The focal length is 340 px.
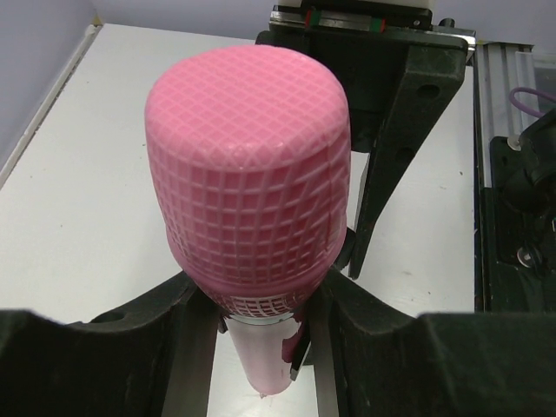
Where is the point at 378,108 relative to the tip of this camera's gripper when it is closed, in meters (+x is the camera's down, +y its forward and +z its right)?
(-0.069, 0.014, 0.054)

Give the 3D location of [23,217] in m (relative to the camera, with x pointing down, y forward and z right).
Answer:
(0.007, 0.502, -0.383)

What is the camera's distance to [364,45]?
0.131 meters

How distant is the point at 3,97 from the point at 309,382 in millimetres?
622

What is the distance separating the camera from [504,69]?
0.575 meters

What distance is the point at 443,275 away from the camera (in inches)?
17.31

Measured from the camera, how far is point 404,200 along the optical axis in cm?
48.6

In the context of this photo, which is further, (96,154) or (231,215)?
(96,154)

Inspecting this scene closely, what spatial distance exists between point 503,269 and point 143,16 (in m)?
0.768

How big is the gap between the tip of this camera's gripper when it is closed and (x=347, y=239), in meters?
0.055

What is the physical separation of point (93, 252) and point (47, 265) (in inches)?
2.56

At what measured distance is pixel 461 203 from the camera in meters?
0.480

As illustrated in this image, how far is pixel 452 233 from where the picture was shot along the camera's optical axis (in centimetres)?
46.3

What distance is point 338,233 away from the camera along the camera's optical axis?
0.273 ft

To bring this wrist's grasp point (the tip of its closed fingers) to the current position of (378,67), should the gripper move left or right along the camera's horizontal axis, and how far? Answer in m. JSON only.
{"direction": "right", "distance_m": 0.047}

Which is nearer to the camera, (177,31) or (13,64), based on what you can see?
(13,64)

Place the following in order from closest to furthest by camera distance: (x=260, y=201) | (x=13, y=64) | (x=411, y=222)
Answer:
(x=260, y=201) < (x=411, y=222) < (x=13, y=64)

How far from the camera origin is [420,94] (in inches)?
5.03

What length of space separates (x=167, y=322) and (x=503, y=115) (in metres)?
0.626

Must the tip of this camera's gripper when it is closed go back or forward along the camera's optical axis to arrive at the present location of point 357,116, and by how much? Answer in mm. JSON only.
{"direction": "forward", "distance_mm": 27}

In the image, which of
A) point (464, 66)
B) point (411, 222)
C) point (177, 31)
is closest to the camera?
point (464, 66)

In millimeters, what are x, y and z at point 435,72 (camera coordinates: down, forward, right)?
(-50, 120, 55)

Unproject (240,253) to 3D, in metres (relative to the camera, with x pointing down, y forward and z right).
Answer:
(0.008, 0.071, -0.008)

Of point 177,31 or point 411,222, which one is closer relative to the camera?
point 411,222

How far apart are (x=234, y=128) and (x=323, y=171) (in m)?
0.018

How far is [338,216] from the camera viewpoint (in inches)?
3.06

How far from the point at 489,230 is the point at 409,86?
414 millimetres
